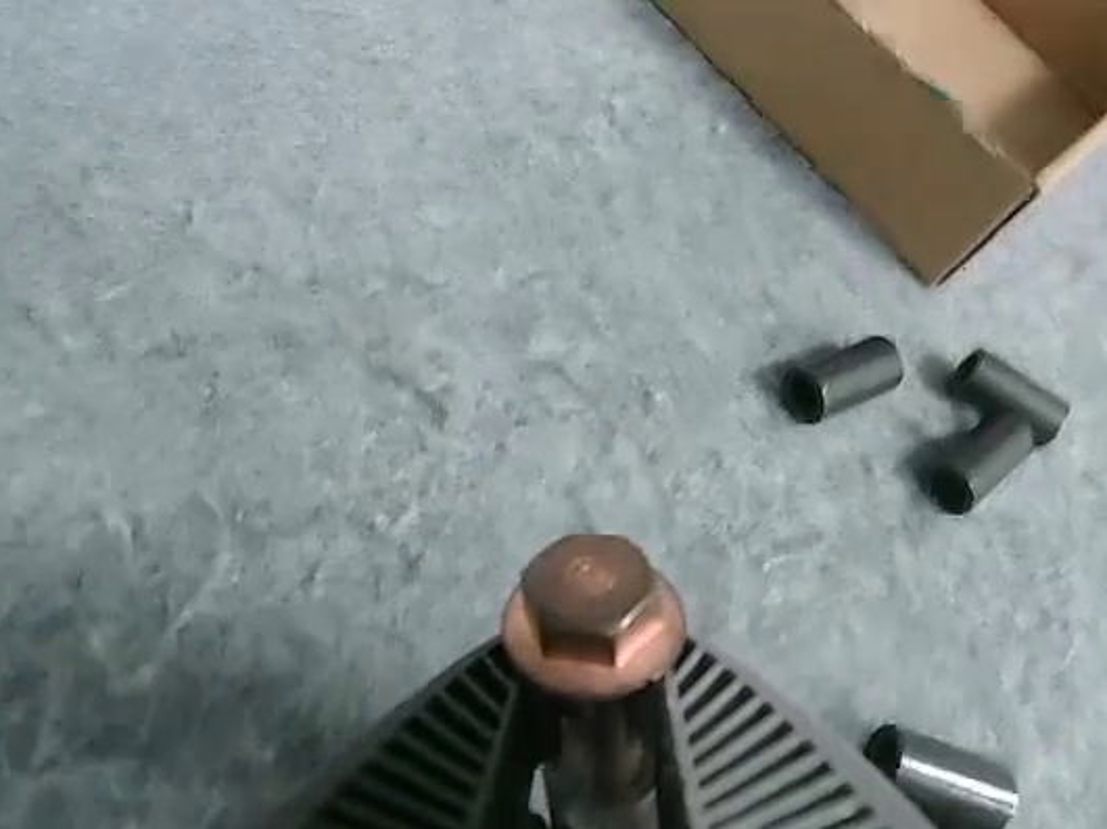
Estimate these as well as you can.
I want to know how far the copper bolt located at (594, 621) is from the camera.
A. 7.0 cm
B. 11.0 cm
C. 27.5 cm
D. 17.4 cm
B. 11.0 cm

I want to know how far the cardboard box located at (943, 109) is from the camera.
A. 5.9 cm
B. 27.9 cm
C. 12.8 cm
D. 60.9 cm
B. 27.9 cm

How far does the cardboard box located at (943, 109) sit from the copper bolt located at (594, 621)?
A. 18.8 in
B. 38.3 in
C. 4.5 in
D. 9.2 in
D. 9.2 in

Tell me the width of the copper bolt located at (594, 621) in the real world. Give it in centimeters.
2.0 cm

